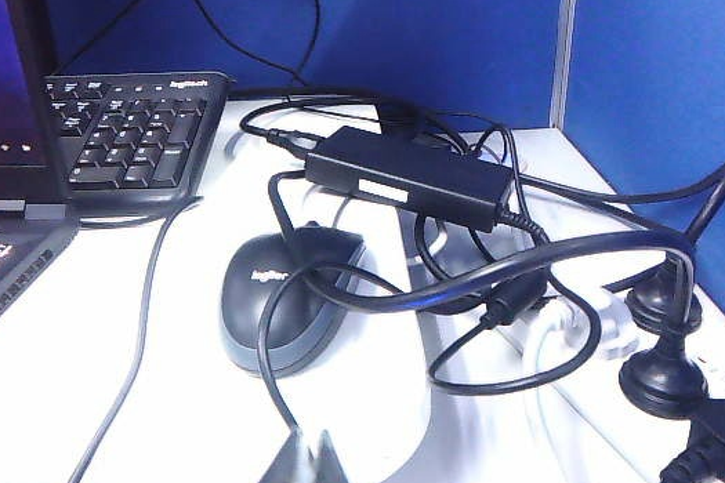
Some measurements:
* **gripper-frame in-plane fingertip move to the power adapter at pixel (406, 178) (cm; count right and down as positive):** [3, 12]
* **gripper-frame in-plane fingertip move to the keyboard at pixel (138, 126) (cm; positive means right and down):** [-16, 12]
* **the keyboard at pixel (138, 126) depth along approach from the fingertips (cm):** 35
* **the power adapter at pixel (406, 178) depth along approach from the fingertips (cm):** 28
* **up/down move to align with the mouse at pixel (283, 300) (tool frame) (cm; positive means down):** 10
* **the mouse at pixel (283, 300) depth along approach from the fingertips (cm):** 14
